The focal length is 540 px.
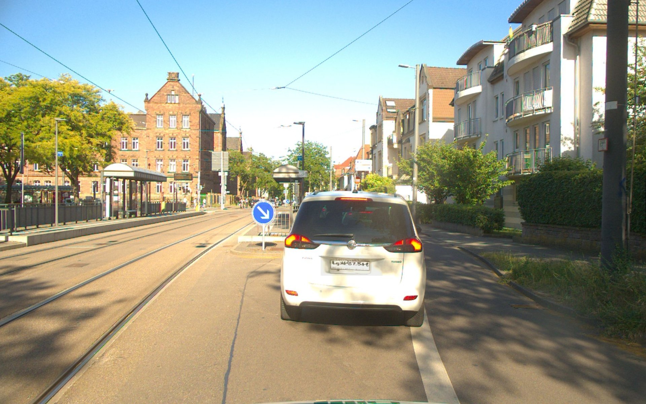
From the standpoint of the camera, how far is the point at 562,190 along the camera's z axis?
641 inches

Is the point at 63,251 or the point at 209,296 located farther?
the point at 63,251

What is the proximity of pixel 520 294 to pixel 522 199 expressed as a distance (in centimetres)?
1017

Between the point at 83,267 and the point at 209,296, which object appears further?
the point at 83,267

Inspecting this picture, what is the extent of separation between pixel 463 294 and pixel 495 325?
244 cm

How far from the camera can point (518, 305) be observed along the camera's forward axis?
863 cm

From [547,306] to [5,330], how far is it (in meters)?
7.53

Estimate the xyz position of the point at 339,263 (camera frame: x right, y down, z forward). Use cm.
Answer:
(13, 70, 623)

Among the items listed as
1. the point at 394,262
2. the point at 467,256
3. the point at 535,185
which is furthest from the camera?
the point at 535,185

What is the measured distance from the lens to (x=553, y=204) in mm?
16867

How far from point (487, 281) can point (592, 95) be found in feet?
53.7

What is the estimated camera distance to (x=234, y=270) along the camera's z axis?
11.7 meters

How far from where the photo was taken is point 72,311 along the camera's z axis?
7469 mm

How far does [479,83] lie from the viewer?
126ft

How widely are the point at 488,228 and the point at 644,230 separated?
10593 millimetres

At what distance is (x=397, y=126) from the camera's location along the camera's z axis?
6629 centimetres

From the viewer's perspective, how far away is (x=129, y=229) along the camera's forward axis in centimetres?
2714

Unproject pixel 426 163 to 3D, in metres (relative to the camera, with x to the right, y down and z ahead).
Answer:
(6.25, -2.14, 34.49)

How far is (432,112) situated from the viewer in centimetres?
4987

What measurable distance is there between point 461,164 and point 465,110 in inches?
438

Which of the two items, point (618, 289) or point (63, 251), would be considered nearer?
point (618, 289)

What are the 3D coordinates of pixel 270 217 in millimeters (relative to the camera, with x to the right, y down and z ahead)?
(-1607, 491, 15036)

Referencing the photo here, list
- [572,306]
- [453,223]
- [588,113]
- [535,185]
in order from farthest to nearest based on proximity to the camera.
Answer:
[453,223] > [588,113] > [535,185] > [572,306]
